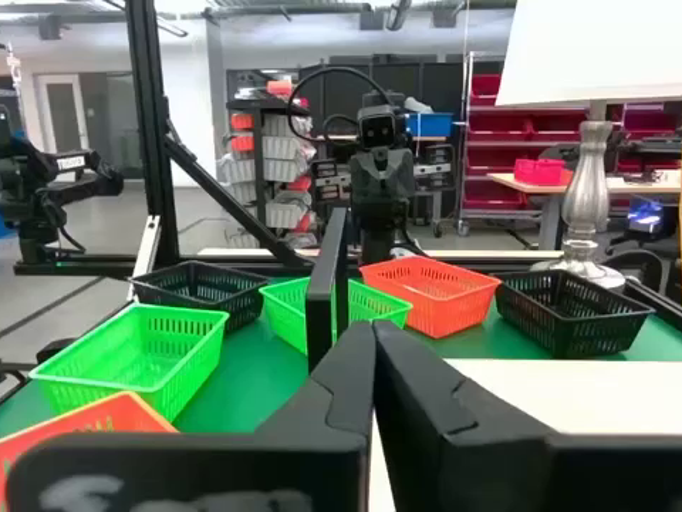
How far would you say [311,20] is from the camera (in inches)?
193.01

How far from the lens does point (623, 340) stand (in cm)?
49.6

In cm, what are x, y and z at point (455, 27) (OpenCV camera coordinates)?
(117.4, -234.6, 477.7)

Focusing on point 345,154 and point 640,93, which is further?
point 345,154

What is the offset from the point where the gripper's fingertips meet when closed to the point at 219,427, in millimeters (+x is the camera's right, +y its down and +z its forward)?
(-109, 125, 273)

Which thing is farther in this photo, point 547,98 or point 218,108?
point 218,108

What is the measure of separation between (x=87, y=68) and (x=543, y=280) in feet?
18.498

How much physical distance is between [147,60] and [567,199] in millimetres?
651

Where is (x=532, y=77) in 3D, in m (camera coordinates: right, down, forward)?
(0.232, -0.217, 0.568)

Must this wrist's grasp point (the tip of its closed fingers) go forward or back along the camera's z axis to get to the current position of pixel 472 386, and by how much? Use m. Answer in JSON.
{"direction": "back", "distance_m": 0.038}

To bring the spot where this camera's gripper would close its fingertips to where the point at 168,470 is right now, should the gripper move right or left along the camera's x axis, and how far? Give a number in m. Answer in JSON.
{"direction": "left", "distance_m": 0.020}

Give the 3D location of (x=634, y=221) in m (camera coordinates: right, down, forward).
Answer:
(2.273, -0.270, 3.626)

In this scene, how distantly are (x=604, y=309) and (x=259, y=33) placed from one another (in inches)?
204.40

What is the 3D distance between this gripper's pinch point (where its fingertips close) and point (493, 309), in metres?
0.549

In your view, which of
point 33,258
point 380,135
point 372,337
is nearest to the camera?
point 372,337

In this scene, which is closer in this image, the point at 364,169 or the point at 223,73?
the point at 364,169

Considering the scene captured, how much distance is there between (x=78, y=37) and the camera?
4827 mm

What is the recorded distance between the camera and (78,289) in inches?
133.01

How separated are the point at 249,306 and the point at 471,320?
0.273m

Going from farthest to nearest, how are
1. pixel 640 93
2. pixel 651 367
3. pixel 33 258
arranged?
pixel 33 258, pixel 640 93, pixel 651 367

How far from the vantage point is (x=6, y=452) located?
279 millimetres

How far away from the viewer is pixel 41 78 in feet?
16.015

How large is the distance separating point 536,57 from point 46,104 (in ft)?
18.891

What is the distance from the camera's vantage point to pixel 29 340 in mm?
2643

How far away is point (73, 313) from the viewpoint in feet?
9.879

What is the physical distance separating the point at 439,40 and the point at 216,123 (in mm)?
2545

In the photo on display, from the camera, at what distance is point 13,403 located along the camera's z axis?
0.413m
